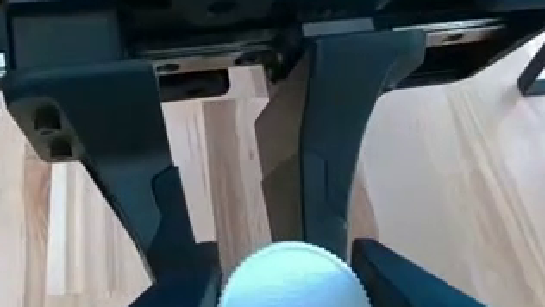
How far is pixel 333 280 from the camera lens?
0.090 meters

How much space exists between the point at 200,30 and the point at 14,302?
0.655 feet

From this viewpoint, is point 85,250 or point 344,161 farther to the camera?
point 85,250

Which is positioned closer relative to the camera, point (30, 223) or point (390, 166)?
point (30, 223)

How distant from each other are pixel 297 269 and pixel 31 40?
2.84 inches

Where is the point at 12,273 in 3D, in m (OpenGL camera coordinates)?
(-0.131, -0.060, -0.272)

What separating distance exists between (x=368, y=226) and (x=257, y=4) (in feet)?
0.655

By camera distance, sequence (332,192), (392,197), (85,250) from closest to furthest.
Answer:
(332,192) < (85,250) < (392,197)

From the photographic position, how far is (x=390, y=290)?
83 mm

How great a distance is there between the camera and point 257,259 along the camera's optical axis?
90mm

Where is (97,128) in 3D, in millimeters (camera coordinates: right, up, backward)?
(-38, 5, -119)

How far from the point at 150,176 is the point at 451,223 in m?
0.228

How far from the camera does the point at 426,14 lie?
14.5 centimetres

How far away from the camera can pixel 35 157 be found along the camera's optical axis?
30.7cm

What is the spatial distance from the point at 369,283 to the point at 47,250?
0.761ft

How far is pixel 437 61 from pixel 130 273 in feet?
0.615

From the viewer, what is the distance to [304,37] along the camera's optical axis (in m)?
0.136

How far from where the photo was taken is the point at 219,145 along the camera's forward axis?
0.323 m

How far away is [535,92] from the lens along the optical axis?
0.364m

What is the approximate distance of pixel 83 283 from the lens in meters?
0.273

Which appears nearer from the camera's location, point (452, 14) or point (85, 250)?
point (452, 14)

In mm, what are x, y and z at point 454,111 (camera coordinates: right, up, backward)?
(111, 26, -351)

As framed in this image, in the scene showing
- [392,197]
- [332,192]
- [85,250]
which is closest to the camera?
[332,192]
